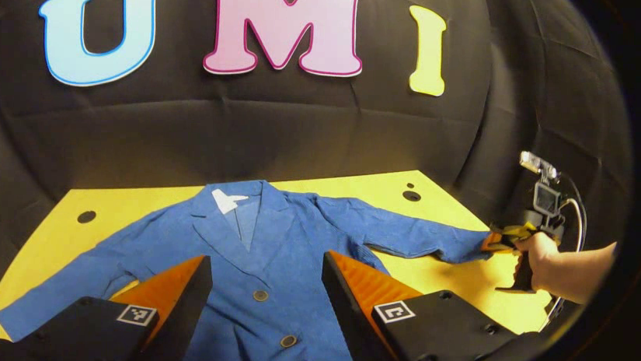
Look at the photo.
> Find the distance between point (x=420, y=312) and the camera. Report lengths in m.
0.080 m.
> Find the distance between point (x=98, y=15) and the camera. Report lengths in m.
0.226 m.
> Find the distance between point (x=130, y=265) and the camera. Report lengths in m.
0.282 m.
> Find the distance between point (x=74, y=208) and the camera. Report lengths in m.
0.376 m.
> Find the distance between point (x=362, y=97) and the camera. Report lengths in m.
0.534 m.
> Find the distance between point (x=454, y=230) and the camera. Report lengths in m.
0.457 m.
